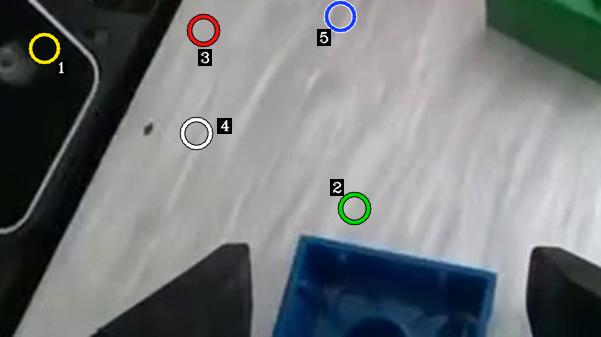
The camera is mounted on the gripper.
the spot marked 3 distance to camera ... 16.6 cm.
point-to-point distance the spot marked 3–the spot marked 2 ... 5.9 cm.
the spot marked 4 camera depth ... 15.5 cm.
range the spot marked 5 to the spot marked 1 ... 6.4 cm.
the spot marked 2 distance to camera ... 13.9 cm.
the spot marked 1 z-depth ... 13.8 cm.
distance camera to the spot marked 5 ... 15.8 cm.
